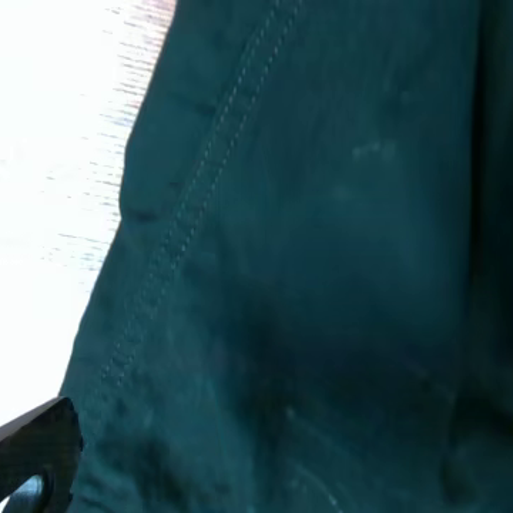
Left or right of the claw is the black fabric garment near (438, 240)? Right, I think.
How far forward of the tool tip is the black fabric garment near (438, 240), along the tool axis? About 9.7 centimeters.
